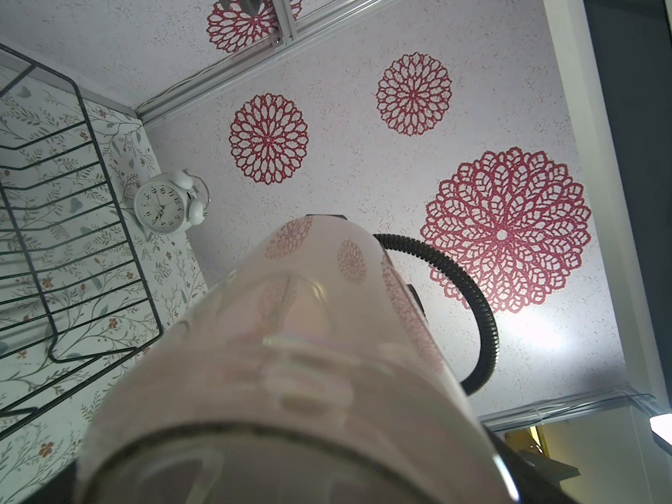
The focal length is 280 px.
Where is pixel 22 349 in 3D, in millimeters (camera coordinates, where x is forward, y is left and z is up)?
(272, 350, -102)

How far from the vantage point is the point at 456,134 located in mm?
709

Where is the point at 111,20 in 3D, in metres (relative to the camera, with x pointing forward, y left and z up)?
(0.420, 0.371, 0.360)

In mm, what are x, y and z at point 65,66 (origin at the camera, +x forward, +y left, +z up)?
(452, 492, 319)

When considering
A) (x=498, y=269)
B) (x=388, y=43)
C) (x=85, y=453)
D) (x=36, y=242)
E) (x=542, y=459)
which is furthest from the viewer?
(x=542, y=459)

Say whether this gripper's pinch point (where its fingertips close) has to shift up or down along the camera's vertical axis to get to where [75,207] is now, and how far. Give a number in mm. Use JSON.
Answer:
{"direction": "up", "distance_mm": 117}

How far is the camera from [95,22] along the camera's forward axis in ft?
1.336

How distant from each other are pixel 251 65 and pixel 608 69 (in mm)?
2185

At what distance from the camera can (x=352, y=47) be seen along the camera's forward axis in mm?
674

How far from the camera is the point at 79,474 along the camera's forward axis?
0.058m

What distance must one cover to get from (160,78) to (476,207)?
0.806 m

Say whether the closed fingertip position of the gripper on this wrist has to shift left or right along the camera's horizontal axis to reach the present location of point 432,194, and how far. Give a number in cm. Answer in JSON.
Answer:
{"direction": "right", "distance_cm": 24.6}

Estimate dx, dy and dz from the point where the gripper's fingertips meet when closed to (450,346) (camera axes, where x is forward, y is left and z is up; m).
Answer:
(0.708, -0.313, -0.186)

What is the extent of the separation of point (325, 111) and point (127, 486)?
2.424 ft

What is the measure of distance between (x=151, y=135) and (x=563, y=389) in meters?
1.261

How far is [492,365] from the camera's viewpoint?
199mm

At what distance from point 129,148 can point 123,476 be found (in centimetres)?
69.4

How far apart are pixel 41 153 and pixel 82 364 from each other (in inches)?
11.88

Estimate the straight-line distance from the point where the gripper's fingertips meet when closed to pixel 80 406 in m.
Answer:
0.414

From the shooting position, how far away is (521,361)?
0.811 metres

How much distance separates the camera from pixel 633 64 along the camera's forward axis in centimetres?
171.0

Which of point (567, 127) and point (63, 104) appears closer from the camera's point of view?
point (63, 104)

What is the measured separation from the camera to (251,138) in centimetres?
71.0

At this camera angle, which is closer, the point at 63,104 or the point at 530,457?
the point at 63,104

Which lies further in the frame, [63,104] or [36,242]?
[63,104]

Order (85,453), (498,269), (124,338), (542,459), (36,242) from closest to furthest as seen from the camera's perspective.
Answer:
(85,453) < (36,242) < (124,338) < (498,269) < (542,459)

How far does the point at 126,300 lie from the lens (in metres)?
0.444
